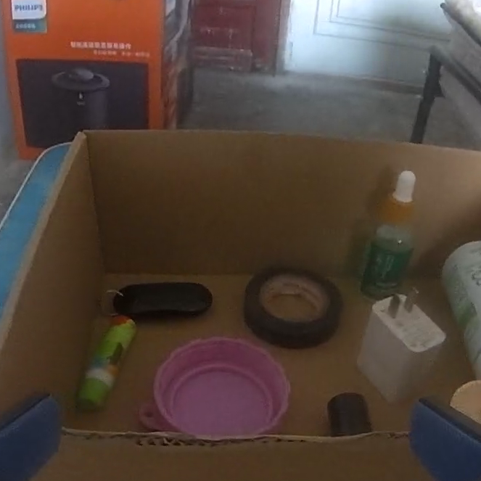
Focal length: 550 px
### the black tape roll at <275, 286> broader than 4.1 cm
Yes

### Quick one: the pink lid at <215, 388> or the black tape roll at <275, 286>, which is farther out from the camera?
The black tape roll

